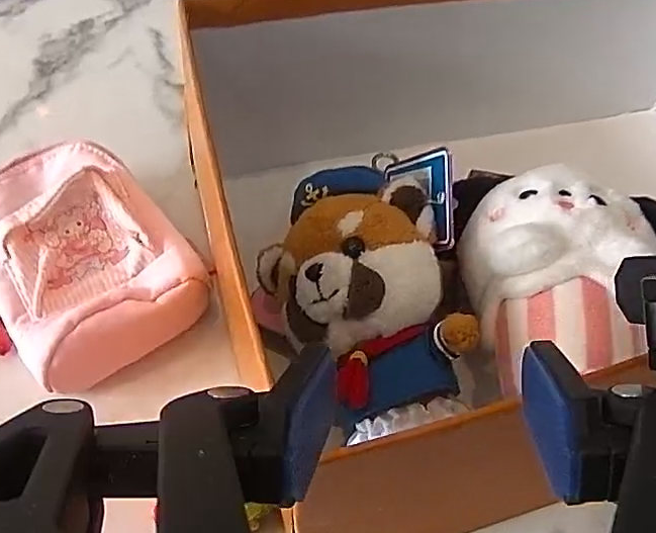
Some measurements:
<question>Check whether the distance from the camera to the point at (410, 434) exceeds 0.26 m.</question>
<answer>No.</answer>
<question>Check whether the distance from the camera to the point at (291, 127) exceeds 0.8 m.</question>
<answer>No.</answer>
<question>Check whether the distance from the camera to the point at (510, 444) exceeds 0.11 m.</question>
<answer>Yes.</answer>
<question>Check whether the distance from the camera to the point at (350, 114) exceeds 0.65 m.</question>
<answer>No.</answer>
<question>Check whether the distance from the camera to the point at (225, 40) exceeds 0.2 m.</question>
<answer>Yes.</answer>
<question>Check whether the distance from the camera to the point at (474, 45) exceeds 0.8 m.</question>
<answer>No.</answer>
<question>Compute the depth of the point at (337, 7) in camera coordinates.</question>
<answer>Roughly 0.33 m.</answer>
<question>If you measured straight from the point at (225, 40) to the point at (337, 7) with a ruler, what would you get?</question>
<answer>0.05 m or so.</answer>
